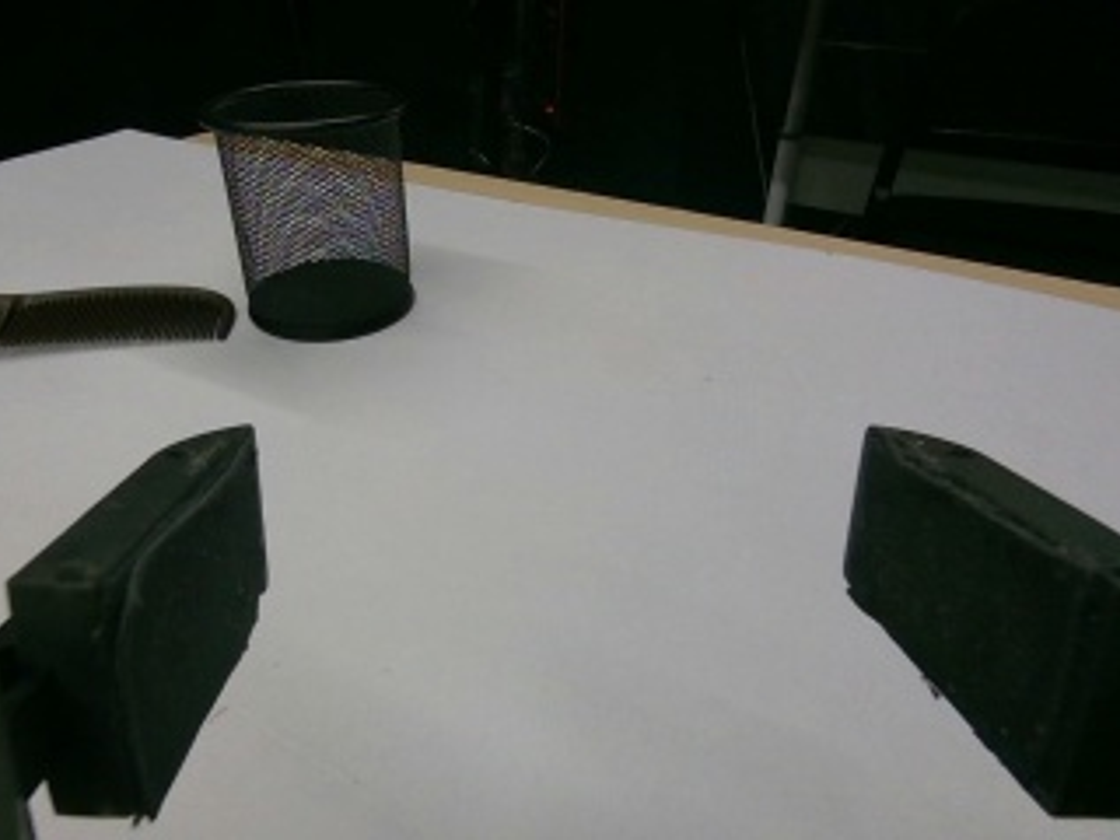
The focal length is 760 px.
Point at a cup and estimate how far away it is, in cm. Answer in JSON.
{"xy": [306, 131], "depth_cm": 29.8}
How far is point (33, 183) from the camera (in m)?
0.546
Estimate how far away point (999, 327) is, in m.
0.359
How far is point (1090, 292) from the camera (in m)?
0.436
